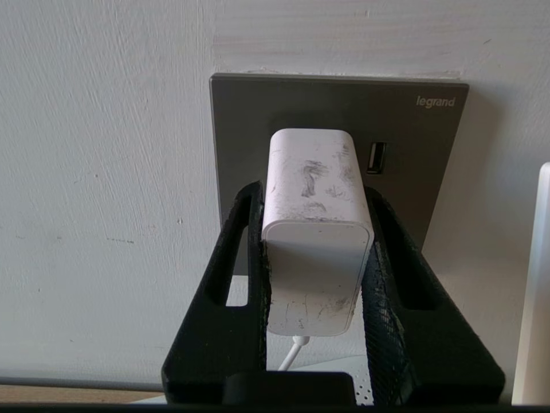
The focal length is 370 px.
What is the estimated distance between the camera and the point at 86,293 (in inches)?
7.77

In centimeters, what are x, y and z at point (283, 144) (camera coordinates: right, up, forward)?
(0.3, 2.0, 12.1)

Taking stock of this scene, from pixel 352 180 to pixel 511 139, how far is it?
0.253ft

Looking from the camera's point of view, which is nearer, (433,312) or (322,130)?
(433,312)

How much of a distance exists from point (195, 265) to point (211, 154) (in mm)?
60

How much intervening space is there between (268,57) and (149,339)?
0.168 m

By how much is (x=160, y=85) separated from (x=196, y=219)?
0.059 m

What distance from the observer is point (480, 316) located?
189 millimetres

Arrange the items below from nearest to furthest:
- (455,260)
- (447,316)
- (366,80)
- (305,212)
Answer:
(447,316)
(305,212)
(366,80)
(455,260)

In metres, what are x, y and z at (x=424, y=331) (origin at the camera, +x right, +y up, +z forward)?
(0.030, -0.025, 0.073)

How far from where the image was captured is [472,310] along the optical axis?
187mm

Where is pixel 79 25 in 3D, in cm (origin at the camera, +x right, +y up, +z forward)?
(-6.8, 6.3, 13.0)

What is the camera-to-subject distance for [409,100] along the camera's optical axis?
0.128m

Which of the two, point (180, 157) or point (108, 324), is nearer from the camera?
point (180, 157)

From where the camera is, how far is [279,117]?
13.4cm

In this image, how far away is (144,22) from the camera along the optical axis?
0.128 meters

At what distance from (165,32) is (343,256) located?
9.6cm

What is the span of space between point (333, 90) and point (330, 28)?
0.066ft

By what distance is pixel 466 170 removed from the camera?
0.487ft

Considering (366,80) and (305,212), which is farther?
(366,80)

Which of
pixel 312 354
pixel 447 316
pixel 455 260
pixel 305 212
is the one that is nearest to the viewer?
pixel 447 316

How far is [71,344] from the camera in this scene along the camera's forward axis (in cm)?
22.0

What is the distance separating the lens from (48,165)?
0.159 metres
